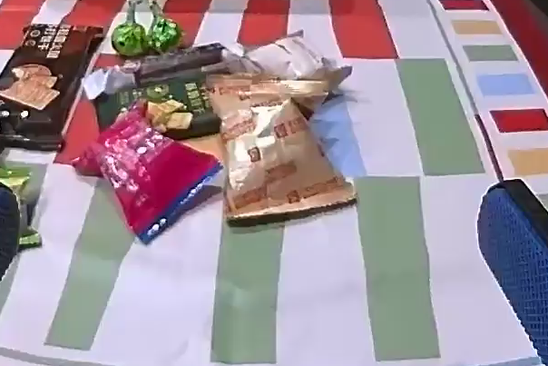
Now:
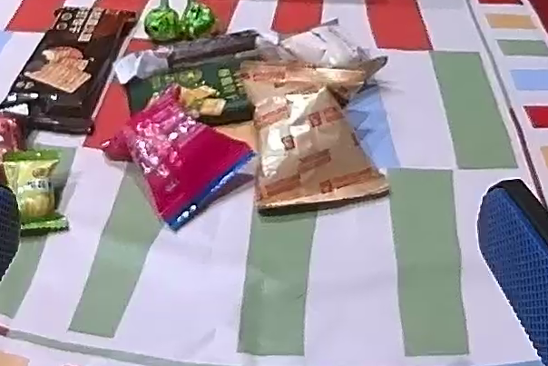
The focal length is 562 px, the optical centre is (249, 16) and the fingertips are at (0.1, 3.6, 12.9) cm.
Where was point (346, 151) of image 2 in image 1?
[311, 161]
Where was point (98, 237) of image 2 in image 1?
[71, 252]
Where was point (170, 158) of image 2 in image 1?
[139, 173]
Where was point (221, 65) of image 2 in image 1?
[188, 79]
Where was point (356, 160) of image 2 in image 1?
[322, 170]
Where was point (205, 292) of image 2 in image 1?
[177, 304]
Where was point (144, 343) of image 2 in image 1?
[120, 355]
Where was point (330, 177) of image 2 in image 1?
[297, 187]
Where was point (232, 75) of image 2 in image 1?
[199, 89]
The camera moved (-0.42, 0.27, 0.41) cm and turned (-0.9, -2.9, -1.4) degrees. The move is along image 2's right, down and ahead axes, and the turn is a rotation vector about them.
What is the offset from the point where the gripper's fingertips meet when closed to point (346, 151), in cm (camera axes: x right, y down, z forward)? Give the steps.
In image 1: (311, 161)
Lens distortion: small
With the camera's turn undone = (311, 161) rotated by (0.9, 2.9, 1.4) degrees = (336, 154)
Parallax in x = 336 − 346 = -10 px
Pixels from centre = 336 − 249 = 87 px
Depth = (focal length × move right − pixels from centre × move ahead) ÷ parallax = (562 × (-0.42) − 87 × 0.41) ÷ (-10) = (-236.04 − 35.67) ÷ (-10) = -271.71 ÷ (-10) = 27.2 cm
Right of the camera ≈ 4.8 cm
Down from the camera ≈ 6.7 cm
From the fingertips = (right, down, depth) − fingertips = (4.8, 6.7, 27.2) − (0.1, 3.6, 12.9) = (4.7, 3.1, 14.3) cm
Between the fingers? no
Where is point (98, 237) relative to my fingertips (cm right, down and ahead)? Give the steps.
In image 1: (71, 252)
Lens distortion: too large to triangulate
Estimated depth ≈ 24.8 cm
Right of the camera ≈ -7.3 cm
Down from the camera ≈ 10.6 cm
From the fingertips = (right, down, depth) − fingertips = (-7.3, 10.6, 24.8) − (0.1, 3.6, 12.9) = (-7.4, 7.0, 11.9) cm
Between the fingers? no
